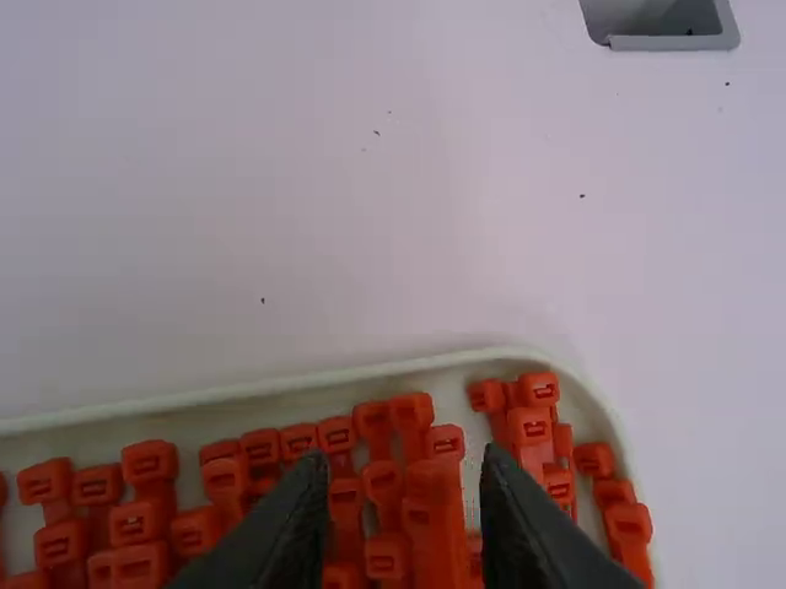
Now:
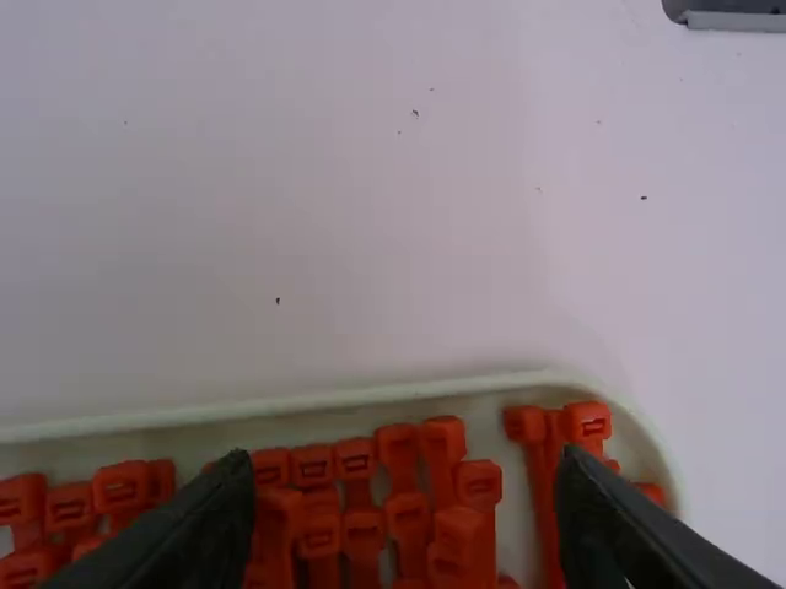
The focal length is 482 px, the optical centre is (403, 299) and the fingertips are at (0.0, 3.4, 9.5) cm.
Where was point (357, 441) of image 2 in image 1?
[338, 418]
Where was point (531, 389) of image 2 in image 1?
[489, 363]
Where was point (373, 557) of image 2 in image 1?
[353, 517]
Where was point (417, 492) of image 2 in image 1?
[390, 459]
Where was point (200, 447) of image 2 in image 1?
[204, 427]
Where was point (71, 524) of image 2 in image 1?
[97, 500]
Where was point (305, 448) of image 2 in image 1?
[292, 427]
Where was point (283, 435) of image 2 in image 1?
[272, 416]
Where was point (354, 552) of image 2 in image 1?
[336, 514]
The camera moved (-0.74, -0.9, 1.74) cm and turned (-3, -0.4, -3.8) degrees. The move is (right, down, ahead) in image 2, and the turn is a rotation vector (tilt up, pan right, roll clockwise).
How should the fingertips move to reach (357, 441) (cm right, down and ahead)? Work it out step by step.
Match in image 1: (338, 418)
Lens distortion: small
Without the rotation = (338, 418) rotated by (3, 0.4, 3.8) degrees = (335, 387)
Parallax in y = 387 − 441 = -54 px
Pixels from centre = 387 − 299 = 88 px
Depth = (focal length × move down − pixels from centre × move ahead) / parallax = (482 × (-0.9) − 88 × 1.74) / (-54) = (-433.8 − 153.12) / (-54) = -586.92 / (-54) = 10.9 cm
Right of the camera = (x − centre x) × depth / focal length = (357 − 403) × 10.9 / 482 = -1.0 cm
Down from the camera = (y − centre y) × depth / focal length = (441 − 299) × 10.9 / 482 = 3.2 cm
From the fingertips = (right, down, depth) − fingertips = (-1.0, 3.2, 10.9) − (0.0, 3.4, 9.5) = (-1.0, -0.2, 1.4) cm
Would closing now pinch that exact spot? maybe
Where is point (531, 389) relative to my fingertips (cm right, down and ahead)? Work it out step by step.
Match in image 1: (489, 363)
Lens distortion: small
Without the rotation = (489, 363) rotated by (3, 0.4, 3.8) degrees = (488, 343)
Parallax in y = 343 − 389 = -46 px
Pixels from centre = 343 − 299 = 44 px
Depth = (focal length × move down − pixels from centre × move ahead) / parallax = (482 × (-0.9) − 44 × 1.74) / (-46) = (-433.8 − 76.56) / (-46) = -510.36 / (-46) = 11.1 cm
Right of the camera = (x − centre x) × depth / focal length = (531 − 403) × 11.1 / 482 = 2.9 cm
Down from the camera = (y − centre y) × depth / focal length = (389 − 299) × 11.1 / 482 = 2.1 cm
From the fingertips = (right, down, depth) − fingertips = (2.9, 2.1, 11.1) − (0.0, 3.4, 9.5) = (2.9, -1.3, 1.6) cm
Would closing now pinch that exact spot? no
